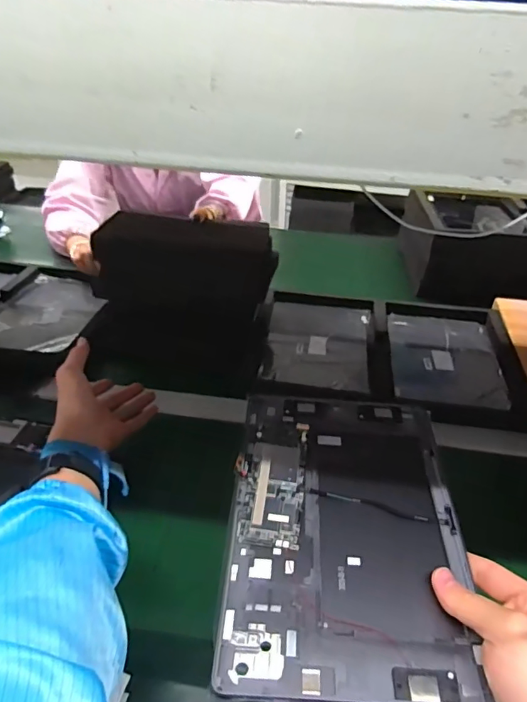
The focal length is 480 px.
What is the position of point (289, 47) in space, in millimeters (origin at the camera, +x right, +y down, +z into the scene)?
(8, -91, 157)

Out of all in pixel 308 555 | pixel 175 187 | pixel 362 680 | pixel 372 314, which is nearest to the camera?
pixel 362 680

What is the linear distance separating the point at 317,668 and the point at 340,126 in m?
0.277

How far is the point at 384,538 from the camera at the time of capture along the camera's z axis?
334mm

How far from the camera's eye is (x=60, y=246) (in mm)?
1074

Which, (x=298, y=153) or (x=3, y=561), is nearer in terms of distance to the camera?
(x=298, y=153)

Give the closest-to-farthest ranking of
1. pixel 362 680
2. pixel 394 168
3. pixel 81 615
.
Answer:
pixel 394 168 → pixel 362 680 → pixel 81 615

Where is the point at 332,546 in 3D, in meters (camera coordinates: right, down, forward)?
(0.049, 0.141, 0.326)

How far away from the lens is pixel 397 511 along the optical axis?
1.151 feet

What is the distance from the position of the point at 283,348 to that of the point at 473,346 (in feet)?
1.057

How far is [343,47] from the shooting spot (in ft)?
0.505

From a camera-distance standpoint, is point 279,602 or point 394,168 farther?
point 279,602

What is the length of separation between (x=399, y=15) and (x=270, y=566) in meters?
0.297

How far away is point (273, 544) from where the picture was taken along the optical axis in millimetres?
325

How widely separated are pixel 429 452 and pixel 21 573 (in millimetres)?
318

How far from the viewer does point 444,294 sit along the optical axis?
36.81 inches

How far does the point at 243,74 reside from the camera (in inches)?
6.43

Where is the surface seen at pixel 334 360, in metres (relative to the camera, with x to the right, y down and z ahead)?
(0.114, 0.019, 0.759)

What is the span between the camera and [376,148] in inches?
6.65

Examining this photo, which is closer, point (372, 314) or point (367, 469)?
point (367, 469)

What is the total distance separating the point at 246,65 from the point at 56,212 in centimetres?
109.2

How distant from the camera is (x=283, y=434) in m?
0.410

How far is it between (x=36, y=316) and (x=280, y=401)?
59.7cm
